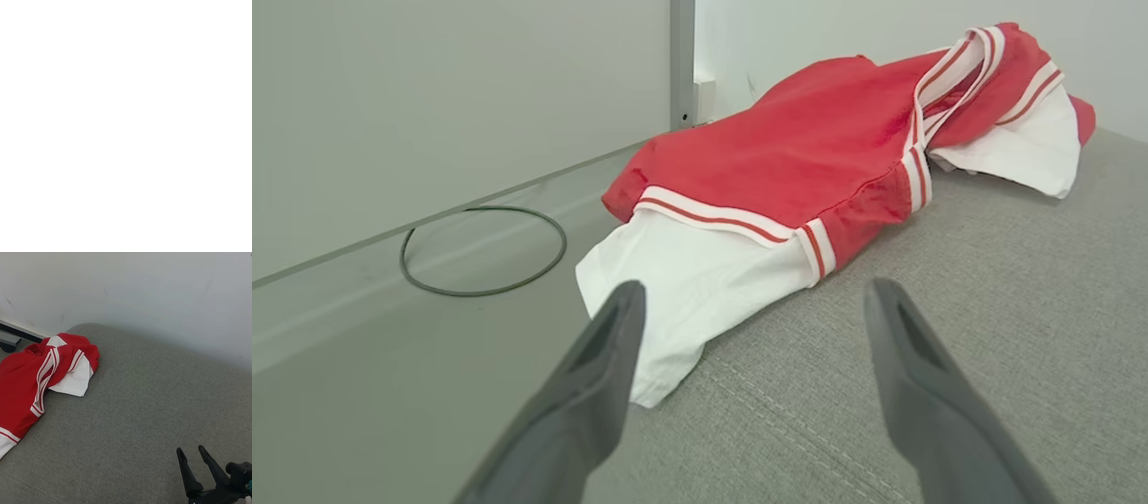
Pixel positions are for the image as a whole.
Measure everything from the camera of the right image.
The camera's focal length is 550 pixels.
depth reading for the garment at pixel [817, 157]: 12.9 inches
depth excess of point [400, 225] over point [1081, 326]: 19.9 inches
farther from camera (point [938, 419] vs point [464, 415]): point [464, 415]
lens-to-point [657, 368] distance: 10.4 inches
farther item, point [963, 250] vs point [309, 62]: point [309, 62]
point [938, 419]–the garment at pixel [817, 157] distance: 10.6 inches
